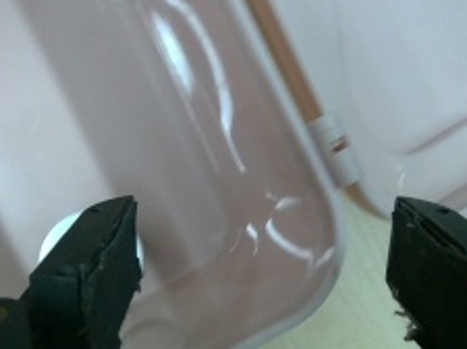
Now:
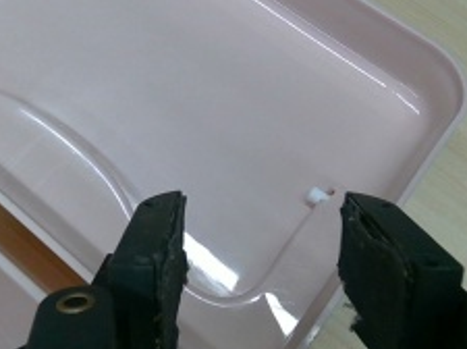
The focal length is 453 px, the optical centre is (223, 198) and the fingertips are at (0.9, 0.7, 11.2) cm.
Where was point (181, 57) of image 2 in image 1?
out of view
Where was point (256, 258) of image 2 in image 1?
[413, 131]
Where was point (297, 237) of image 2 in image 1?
[460, 131]
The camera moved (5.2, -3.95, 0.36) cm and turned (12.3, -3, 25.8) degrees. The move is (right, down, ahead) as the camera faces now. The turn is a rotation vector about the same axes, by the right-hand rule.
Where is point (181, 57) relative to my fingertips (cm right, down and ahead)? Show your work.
In image 1: out of view, so can't triangulate
Depth ≈ 19.7 cm
Right of the camera = (x - centre x) · depth / focal length = (181 - 223) · 19.7 / 453 = -1.8 cm
Down from the camera = (y - centre y) · depth / focal length = (57 - 198) · 19.7 / 453 = -6.1 cm
From the fingertips = (right, down, depth) - fingertips = (-1.8, -6.1, 19.7) - (0.9, 0.7, 11.2) = (-2.7, -6.8, 8.5) cm
Would the fingertips close on that exact spot? no
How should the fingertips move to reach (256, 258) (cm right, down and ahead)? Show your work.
In image 1: (413, 131)
Lens distortion: small
Without the rotation = (413, 131) rotated by (-12.3, 3, -25.8) degrees = (408, 144)
Shift in x = 408 - 256 = 152 px
Pixels from centre = 408 - 223 = 185 px
Depth = (focal length · move right - pixels from centre · move ahead) / shift = (453 · 5.2 - 185 · 0.36) / 152 = (2355.6 - 66.6) / 152 = 2289 / 152 = 15.1 cm
Right of the camera = (x - centre x) · depth / focal length = (256 - 223) · 15.1 / 453 = 1.1 cm
Down from the camera = (y - centre y) · depth / focal length = (258 - 198) · 15.1 / 453 = 2.0 cm
From the fingertips = (right, down, depth) - fingertips = (1.1, 2.0, 15.1) - (0.9, 0.7, 11.2) = (0.2, 1.3, 3.9) cm
Would the fingertips close on that exact spot? no
